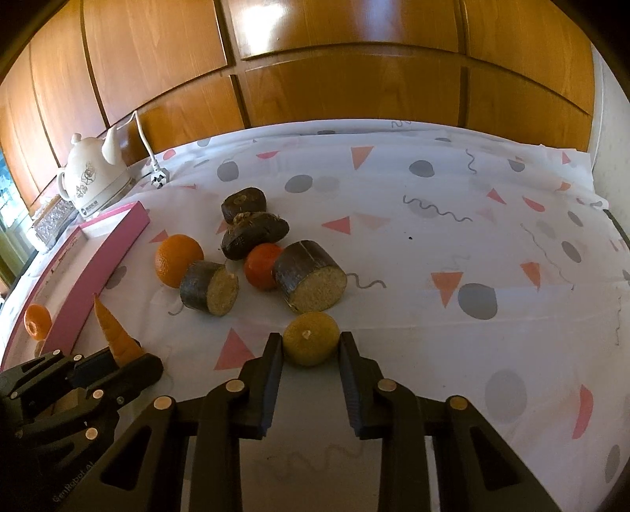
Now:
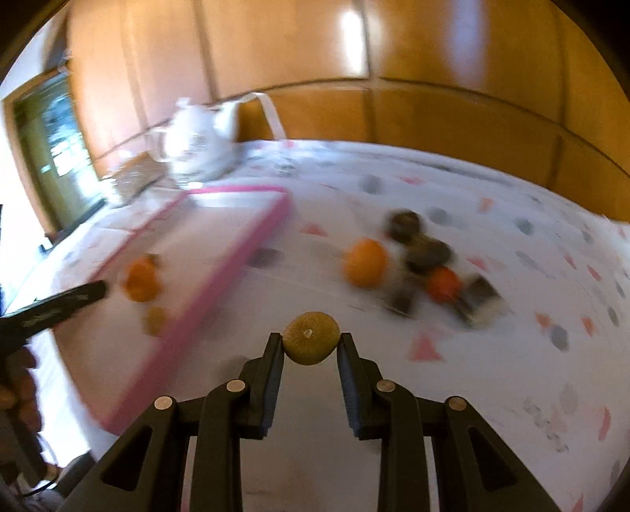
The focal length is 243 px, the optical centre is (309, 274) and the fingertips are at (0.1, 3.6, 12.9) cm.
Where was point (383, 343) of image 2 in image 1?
[188, 353]
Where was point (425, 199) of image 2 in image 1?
[287, 170]
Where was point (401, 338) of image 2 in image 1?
[209, 343]
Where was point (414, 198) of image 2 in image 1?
[273, 172]
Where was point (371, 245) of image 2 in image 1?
[174, 242]
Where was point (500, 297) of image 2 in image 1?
[335, 266]
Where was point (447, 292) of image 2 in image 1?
[265, 275]
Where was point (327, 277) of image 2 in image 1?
[158, 284]
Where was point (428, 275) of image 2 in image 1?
[247, 258]
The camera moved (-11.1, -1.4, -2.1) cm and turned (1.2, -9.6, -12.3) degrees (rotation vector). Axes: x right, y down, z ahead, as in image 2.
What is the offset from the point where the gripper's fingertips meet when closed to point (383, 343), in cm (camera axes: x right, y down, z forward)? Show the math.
In image 1: (188, 353)
Lens distortion: too large to triangulate
Estimated depth ~ 16.0 cm
Right of the camera ~ 5.2 cm
Down from the camera ~ 4.9 cm
From the fingertips = (right, down, depth) - fingertips = (5.2, 4.9, 16.0) - (0.1, 3.6, 12.9) = (5.1, 1.3, 3.1) cm
Would the fingertips close on that exact spot? no
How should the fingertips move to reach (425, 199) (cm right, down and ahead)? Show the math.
In image 1: (287, 170)
Lens distortion: too large to triangulate
Estimated depth ~ 28.1 cm
Right of the camera ~ 15.2 cm
Down from the camera ~ -9.7 cm
From the fingertips = (right, down, depth) - fingertips = (15.2, -9.7, 28.1) - (0.1, 3.6, 12.9) = (15.1, -13.3, 15.2) cm
Would the fingertips close on that exact spot? no
